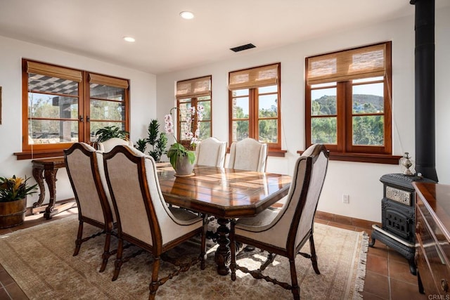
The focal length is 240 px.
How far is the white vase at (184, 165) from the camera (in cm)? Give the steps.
Endpoints: (185, 155), (185, 176)
True span ≈ 22.2 cm
Apparent span = 176 - 155 = 21 px
Depth = focal length * true span / apparent span = 240 * 22.2 / 21 = 253.7 cm
